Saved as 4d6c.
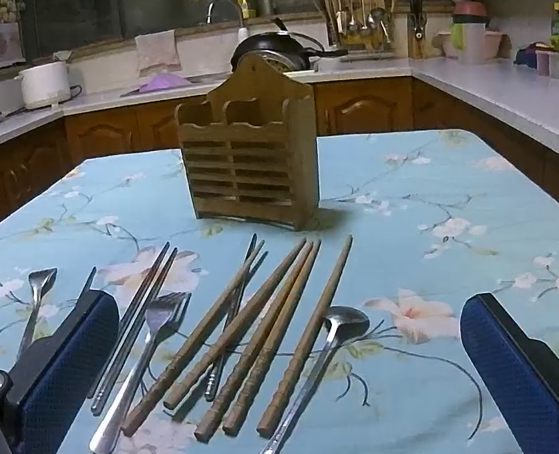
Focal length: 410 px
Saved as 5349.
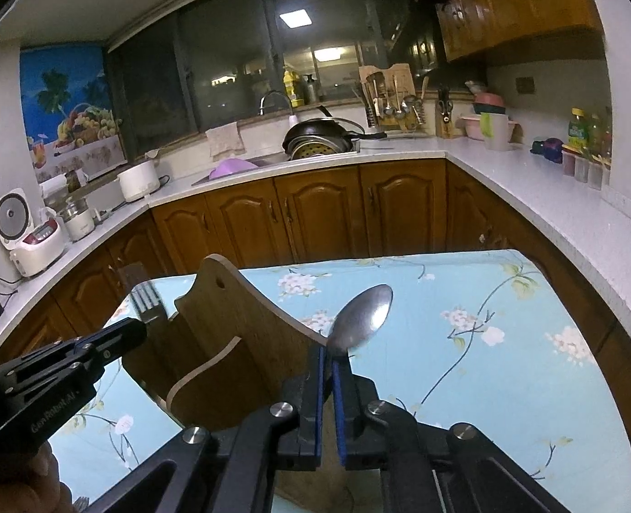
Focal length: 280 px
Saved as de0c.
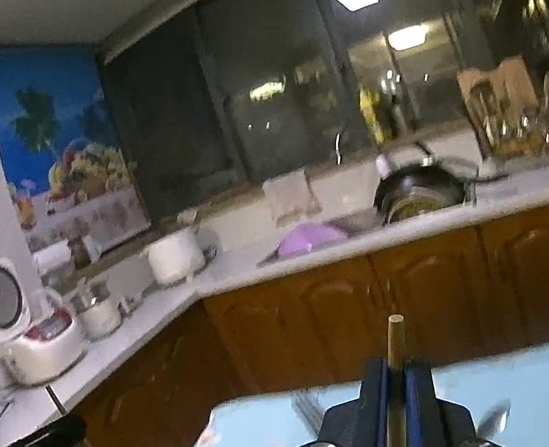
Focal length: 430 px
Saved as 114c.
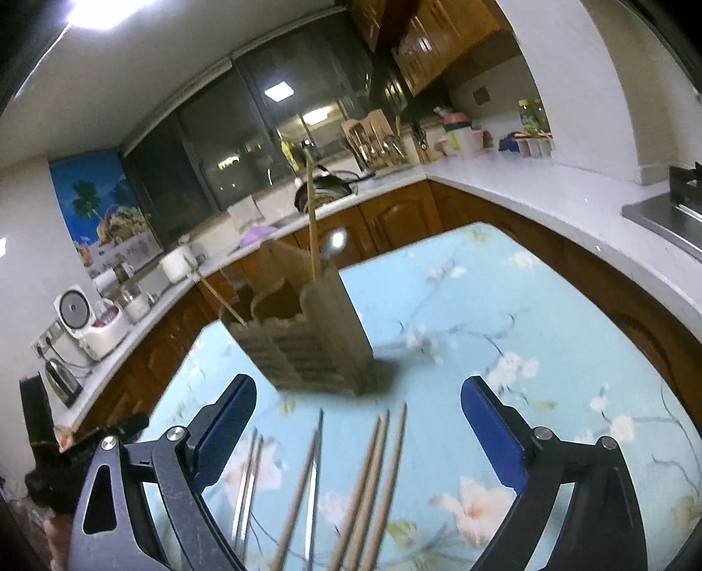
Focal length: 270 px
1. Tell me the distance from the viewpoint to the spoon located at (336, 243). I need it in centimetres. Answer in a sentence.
The spoon located at (336, 243) sits about 26.9 centimetres away.
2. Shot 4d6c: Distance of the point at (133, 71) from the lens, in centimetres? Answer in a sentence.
I'd say 195.0 centimetres.
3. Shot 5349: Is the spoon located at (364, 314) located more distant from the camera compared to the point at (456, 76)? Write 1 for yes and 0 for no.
0
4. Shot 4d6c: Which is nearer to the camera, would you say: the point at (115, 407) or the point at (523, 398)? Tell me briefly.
The point at (523, 398), it seems.
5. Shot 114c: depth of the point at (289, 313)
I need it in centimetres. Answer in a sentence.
The camera is 30.5 centimetres from the point at (289, 313).
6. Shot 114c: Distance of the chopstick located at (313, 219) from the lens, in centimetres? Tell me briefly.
Depth: 23.2 centimetres.
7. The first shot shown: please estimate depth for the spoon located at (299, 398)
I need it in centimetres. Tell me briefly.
Close to 23.6 centimetres.
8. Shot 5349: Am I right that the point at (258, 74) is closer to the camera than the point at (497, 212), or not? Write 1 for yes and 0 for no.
0
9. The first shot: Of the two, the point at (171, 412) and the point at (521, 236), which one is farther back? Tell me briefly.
The point at (521, 236).
